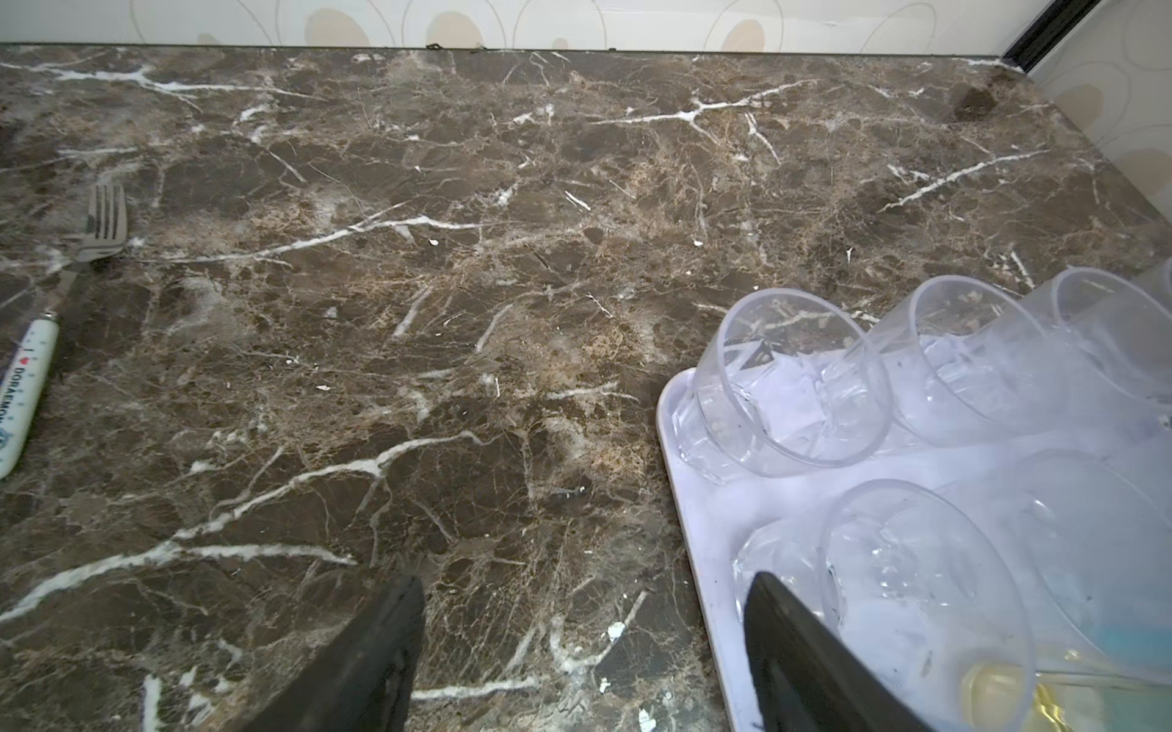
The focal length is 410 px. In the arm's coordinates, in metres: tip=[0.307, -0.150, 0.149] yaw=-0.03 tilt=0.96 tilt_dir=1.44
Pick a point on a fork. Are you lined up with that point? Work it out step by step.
Fork: at (104, 240)
Spot straight below the gripper: (540, 600)
Offset right in the image ≈ -0.294 m
Offset up in the image ≈ 0.198 m
Image right, in the arm's axes = (cos(yaw), sin(yaw)) = (cos(-0.03), sin(-0.03)) = (1.000, -0.030)
Image up, in the arm's axes = (-sin(yaw), cos(yaw)) = (0.030, 1.000)
Move = offset right · image right + offset up · image up = -0.294 · (1.000, -0.030) + 0.198 · (0.030, 1.000) = (-0.288, 0.207) m
New position = tip + move = (0.307, -0.150) + (-0.288, 0.207) = (0.019, 0.057) m
Distance to move = √((-0.288)² + 0.207²) = 0.355 m
Lined up (within 0.02 m)? 0.355 ≥ 0.02, so no
